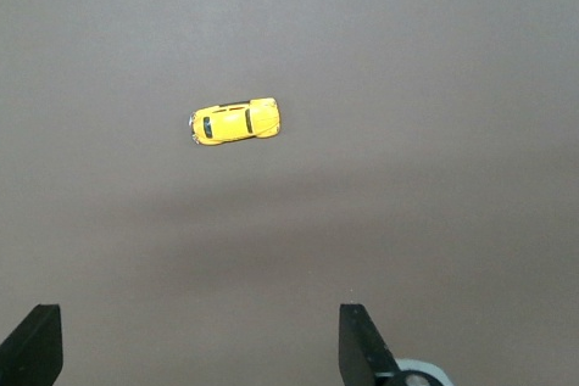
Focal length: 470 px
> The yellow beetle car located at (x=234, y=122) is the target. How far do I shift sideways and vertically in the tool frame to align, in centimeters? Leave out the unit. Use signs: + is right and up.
(1.3, 4.1)
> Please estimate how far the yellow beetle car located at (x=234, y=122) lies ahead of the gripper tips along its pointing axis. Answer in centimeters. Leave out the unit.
40.6
